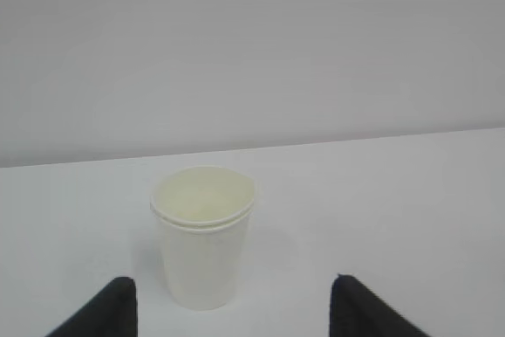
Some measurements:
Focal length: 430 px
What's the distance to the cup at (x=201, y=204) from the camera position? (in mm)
about 318 millimetres
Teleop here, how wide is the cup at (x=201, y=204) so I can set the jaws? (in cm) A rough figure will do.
about 6 centimetres
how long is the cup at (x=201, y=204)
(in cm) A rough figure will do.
about 10 centimetres
